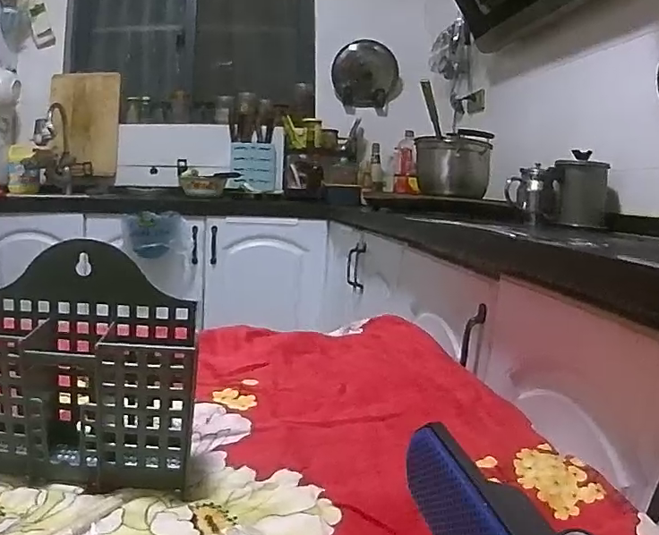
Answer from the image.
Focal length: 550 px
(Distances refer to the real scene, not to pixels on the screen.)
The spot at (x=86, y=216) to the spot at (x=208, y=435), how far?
Around 1.51m.
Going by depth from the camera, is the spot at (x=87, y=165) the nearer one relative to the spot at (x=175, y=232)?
nope
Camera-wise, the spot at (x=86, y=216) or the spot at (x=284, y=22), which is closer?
The closer one is the spot at (x=86, y=216).
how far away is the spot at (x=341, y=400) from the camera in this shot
It's 0.51m away.
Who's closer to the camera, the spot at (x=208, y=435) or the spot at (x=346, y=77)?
The spot at (x=208, y=435) is closest.
